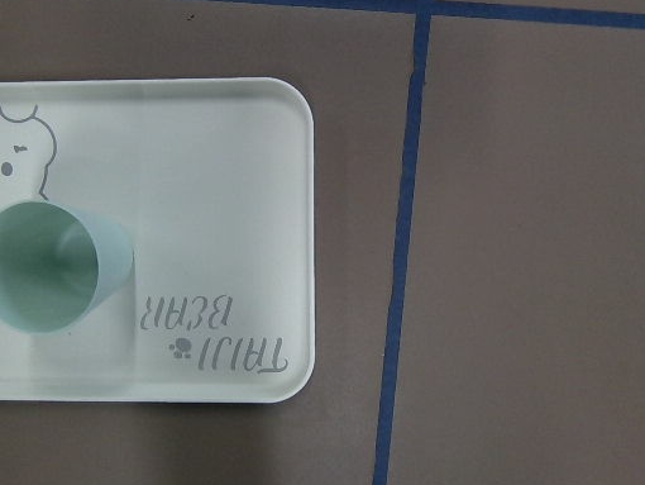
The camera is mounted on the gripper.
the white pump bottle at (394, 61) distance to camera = White pump bottle not visible.
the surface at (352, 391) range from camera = 41 centimeters.
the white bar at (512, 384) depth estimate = Can't see any white bar.
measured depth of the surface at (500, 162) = 40 centimeters.
